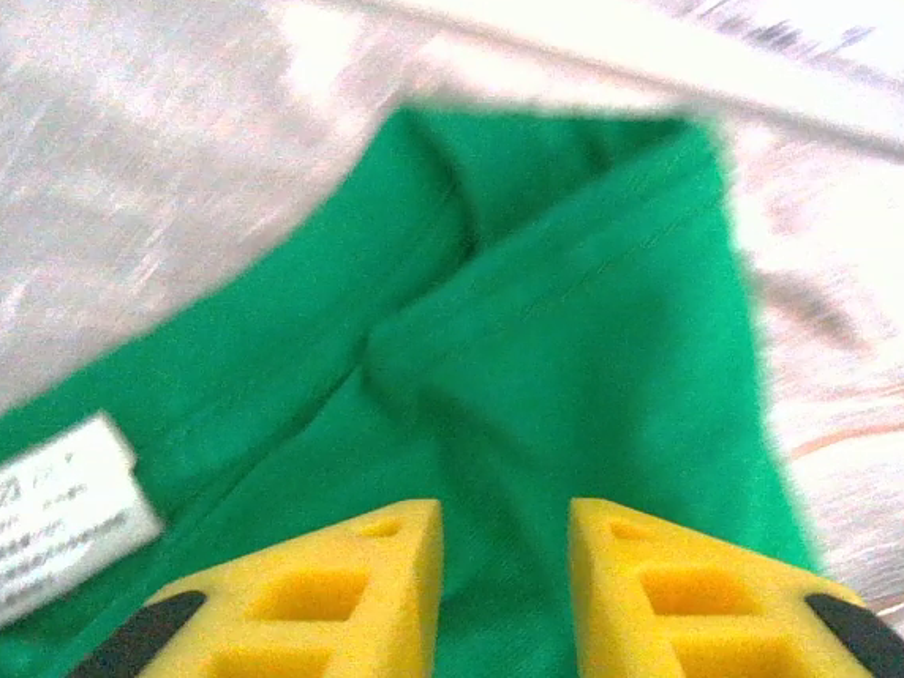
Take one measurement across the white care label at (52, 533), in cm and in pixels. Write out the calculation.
True size: about 2.1 cm
Edge pixels: (12, 460), (80, 584)
Apparent size = sqrt((80 - 12)^2 + (584 - 460)^2) = 141 px
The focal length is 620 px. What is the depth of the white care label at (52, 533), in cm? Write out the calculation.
Depth = focal length * true size / apparent size = 620 * 2.1 / 141 = 9.2 cm
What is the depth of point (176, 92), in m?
0.111
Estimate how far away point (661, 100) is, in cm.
15.3
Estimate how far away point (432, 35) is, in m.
0.132
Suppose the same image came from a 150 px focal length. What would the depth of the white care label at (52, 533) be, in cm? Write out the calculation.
Depth = focal length * true size / apparent size = 150 * 2.1 / 141 = 2.2 cm
